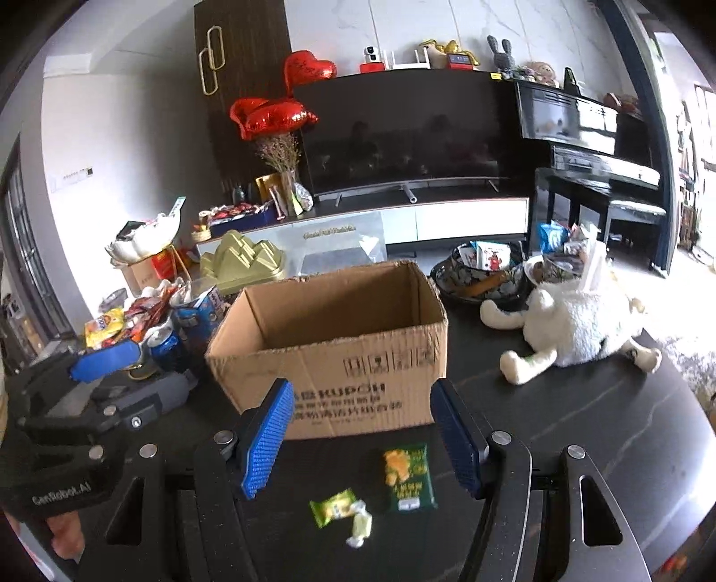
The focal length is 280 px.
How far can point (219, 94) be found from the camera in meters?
1.202

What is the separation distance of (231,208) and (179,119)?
2.248 meters

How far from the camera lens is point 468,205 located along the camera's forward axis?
1.286m

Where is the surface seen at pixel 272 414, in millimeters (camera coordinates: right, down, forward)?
(-34, 40, 95)

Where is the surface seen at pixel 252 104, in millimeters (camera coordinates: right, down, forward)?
(-626, -1163, 1160)

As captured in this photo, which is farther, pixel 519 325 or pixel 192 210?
pixel 192 210

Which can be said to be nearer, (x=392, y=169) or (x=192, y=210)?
(x=392, y=169)

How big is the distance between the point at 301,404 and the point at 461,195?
1.430m

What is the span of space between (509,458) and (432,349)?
0.173 metres

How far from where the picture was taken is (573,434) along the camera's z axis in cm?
24.0

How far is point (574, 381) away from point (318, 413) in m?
0.356

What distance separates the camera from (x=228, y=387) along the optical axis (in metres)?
0.253

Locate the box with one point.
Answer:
(336, 340)

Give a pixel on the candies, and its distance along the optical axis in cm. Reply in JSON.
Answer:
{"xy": [339, 514], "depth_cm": 22.1}

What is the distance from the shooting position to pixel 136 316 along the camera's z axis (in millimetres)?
434

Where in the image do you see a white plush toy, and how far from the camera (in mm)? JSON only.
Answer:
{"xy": [577, 326], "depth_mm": 289}

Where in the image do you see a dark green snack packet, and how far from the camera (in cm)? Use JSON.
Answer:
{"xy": [410, 477], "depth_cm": 24.8}

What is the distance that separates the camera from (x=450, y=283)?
1.724ft

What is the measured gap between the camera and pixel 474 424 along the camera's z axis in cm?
8.3

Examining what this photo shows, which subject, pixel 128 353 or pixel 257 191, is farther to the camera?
pixel 257 191

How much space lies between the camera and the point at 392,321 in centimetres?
39.1
